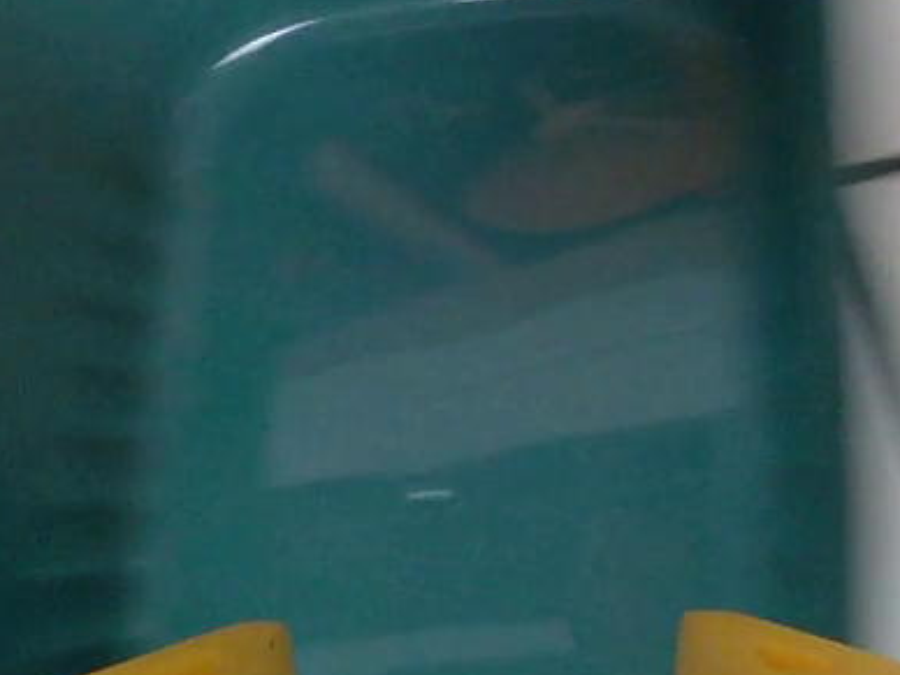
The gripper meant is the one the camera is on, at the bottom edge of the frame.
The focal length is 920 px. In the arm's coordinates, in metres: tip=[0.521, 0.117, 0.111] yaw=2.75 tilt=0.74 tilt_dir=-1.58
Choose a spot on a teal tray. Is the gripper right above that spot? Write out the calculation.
Teal tray: pixel (372, 272)
Spot straight below the gripper: (634, 597)
Offset right in the picture ≈ -0.053 m
Offset up in the picture ≈ 0.070 m
Picture right, in the arm's axes = (cos(yaw), sin(yaw)) = (cos(2.75), sin(2.75)) = (-0.924, 0.382)
Picture up, in the arm's axes = (-sin(yaw), cos(yaw)) = (-0.382, -0.924)
Move = offset right · picture right + offset up · picture up = -0.053 · (-0.924, 0.382) + 0.070 · (-0.382, -0.924) = (0.022, -0.085) m
Goal = tip + move = (0.521, 0.117) + (0.022, -0.085) = (0.543, 0.032) m
Distance to move = √(0.022² + (-0.085)²) = 0.088 m
Lined up (within 0.02 m)? 0.088 ≥ 0.02, so no
